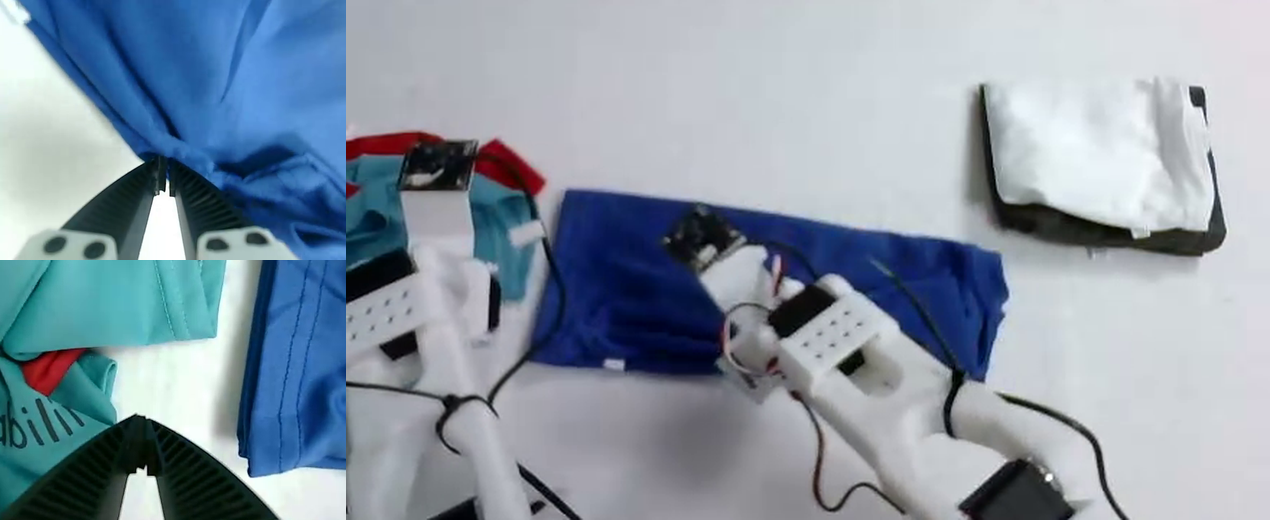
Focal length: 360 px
Judging by eye, the teal shirt at <25, 271> is 5 inches from the camera.
From where the picture was taken, the point at <44, 488> is about 4 inches away.
The camera sees the point at <246, 488> at a depth of 4 inches.
The range from the camera to the point at <300, 460> is 6 inches.
The range from the camera to the point at <214, 340> is 6 inches.
The point at <314, 342> sits 6 inches from the camera.
